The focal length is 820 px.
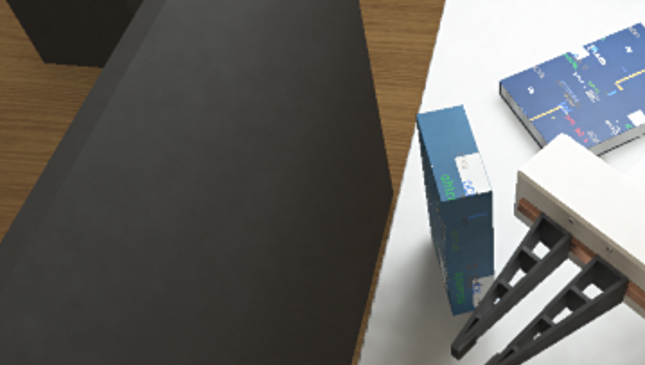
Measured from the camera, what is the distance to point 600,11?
0.936 m

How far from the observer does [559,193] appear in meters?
0.572

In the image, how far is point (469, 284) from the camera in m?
0.697

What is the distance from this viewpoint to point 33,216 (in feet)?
2.022

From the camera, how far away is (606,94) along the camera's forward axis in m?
0.829

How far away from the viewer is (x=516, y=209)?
2.044 ft

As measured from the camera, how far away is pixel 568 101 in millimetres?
832
